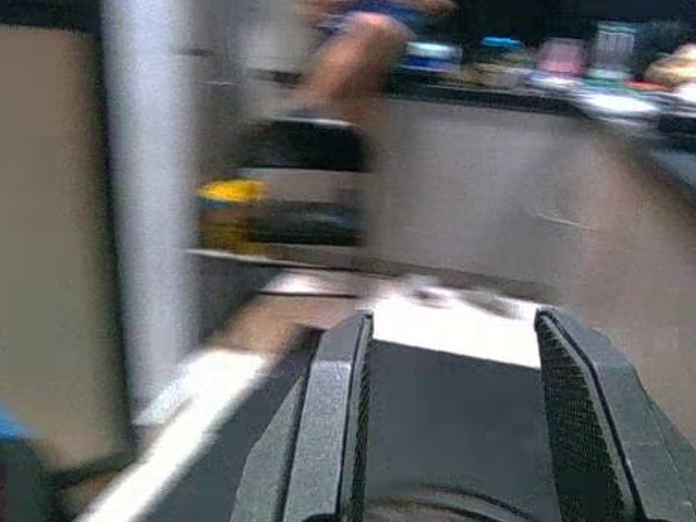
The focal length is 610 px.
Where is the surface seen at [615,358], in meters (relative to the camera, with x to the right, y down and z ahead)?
(0.038, 0.014, 0.084)

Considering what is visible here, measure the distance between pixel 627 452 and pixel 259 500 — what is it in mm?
43

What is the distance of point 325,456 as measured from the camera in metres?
0.07

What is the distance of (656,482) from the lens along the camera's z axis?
0.07 meters

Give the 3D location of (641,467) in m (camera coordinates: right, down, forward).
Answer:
(0.034, 0.024, 0.068)

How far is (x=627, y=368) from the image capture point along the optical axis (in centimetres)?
8.2

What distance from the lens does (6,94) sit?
92.2 centimetres

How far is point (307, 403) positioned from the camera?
8.0 cm

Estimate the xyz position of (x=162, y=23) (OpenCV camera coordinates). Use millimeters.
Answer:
(-335, -433, 1114)

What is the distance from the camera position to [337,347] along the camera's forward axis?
0.09 meters

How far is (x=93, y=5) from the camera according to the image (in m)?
0.98

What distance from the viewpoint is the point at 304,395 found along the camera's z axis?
0.08m

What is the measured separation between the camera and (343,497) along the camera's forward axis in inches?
2.69
